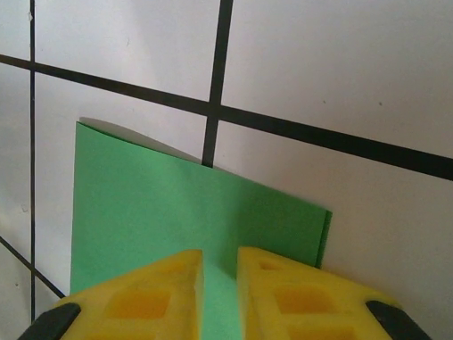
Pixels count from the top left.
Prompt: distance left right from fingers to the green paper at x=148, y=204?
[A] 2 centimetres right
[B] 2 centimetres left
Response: B

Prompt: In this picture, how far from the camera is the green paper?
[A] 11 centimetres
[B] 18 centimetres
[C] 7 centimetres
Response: A

